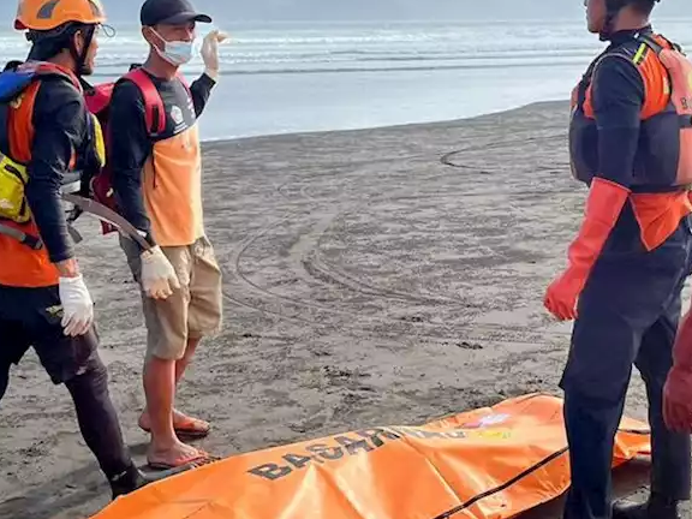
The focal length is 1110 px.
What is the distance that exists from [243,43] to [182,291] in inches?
1840

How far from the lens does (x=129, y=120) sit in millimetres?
4382

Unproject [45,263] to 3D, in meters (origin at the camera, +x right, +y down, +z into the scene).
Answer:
(-1.00, 0.01, 3.81)

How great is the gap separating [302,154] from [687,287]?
25.7 ft

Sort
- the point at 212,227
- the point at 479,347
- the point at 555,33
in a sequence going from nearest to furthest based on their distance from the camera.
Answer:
the point at 479,347 < the point at 212,227 < the point at 555,33

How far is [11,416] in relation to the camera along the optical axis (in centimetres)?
544

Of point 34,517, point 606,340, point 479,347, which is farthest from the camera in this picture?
point 479,347

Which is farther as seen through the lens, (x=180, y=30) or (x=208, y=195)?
(x=208, y=195)

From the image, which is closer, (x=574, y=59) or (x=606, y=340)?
(x=606, y=340)

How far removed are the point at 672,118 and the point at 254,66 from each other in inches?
1202

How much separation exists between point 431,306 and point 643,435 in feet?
9.10

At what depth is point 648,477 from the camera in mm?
4368

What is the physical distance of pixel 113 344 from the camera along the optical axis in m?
6.61

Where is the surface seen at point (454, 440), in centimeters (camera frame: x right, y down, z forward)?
(40, 66, 403)

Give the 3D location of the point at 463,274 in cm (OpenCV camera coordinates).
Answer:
(84, 11, 791)

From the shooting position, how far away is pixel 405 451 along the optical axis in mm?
3910

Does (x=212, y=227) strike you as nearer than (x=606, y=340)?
No

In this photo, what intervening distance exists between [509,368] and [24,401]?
8.06ft

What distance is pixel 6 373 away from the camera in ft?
13.3

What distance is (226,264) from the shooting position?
28.0 ft

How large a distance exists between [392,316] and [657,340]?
3.24m

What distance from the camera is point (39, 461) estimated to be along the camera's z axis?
488 cm

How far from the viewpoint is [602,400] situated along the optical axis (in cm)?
352
